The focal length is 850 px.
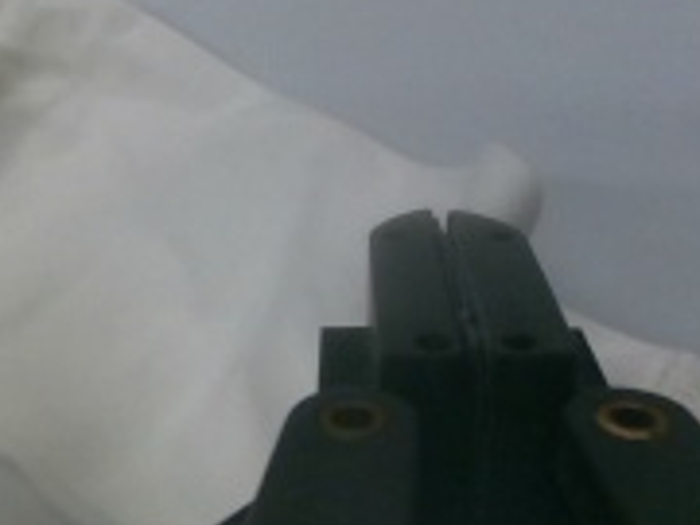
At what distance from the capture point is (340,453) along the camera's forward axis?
0.070 metres

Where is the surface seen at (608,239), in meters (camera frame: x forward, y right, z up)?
(0.188, 0.058, 0.005)

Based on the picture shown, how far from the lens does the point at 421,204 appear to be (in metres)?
0.197

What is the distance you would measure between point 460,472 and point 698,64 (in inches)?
6.40

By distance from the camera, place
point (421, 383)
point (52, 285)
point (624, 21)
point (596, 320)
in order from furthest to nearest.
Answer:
1. point (624, 21)
2. point (52, 285)
3. point (596, 320)
4. point (421, 383)

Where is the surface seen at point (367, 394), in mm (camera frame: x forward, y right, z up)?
(79, 2, -12)

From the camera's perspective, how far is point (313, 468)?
0.068m

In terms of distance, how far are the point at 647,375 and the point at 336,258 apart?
2.78 inches

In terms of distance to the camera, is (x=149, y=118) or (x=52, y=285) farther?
(x=149, y=118)

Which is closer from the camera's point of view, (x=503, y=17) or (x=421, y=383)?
(x=421, y=383)

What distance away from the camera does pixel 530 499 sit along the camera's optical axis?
0.087 m

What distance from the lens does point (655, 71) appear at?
21.2 cm

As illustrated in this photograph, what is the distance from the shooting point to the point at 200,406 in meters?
0.179

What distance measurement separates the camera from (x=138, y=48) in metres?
0.238

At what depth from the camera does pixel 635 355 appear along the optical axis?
16.6 cm

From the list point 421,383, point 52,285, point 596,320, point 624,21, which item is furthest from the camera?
point 624,21

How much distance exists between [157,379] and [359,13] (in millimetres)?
121

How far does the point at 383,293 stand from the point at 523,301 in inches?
0.65

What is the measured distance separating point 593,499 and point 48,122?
202 mm

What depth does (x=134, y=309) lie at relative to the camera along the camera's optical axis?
0.195m

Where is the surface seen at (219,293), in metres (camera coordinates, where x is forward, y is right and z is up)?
(0.193, -0.029, -0.007)

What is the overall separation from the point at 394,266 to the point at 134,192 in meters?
0.119

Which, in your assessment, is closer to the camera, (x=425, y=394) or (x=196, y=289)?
(x=425, y=394)
